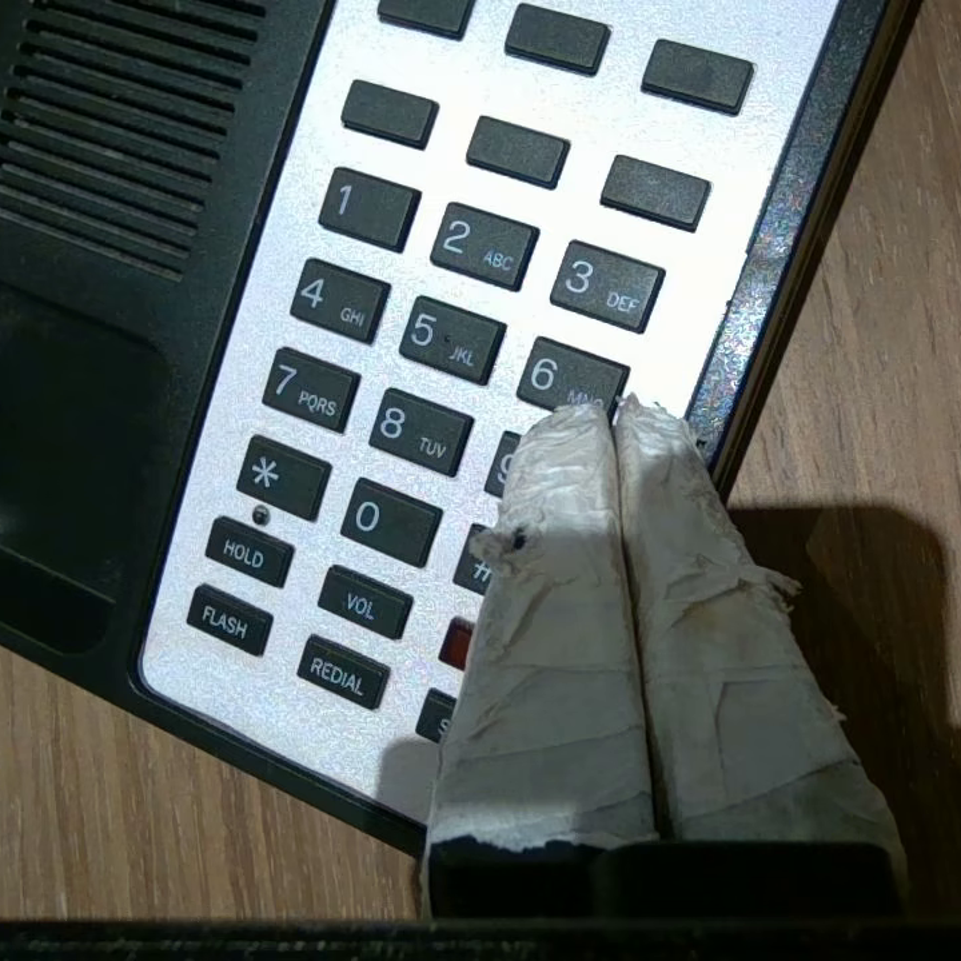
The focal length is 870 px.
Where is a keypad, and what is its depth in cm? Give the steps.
Location: (393, 522)
Opposite edges: (349, 506), (433, 539)
Apparent size = sqrt((433 - 349)^2 + (539 - 506)^2) = 90 px
Real size ≈ 1.4 cm
Depth = focal length * real size / apparent size = 870 * 1.4 / 90 = 13.5 cm
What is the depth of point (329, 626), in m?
0.135
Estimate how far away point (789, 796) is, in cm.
6.9
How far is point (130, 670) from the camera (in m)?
0.144
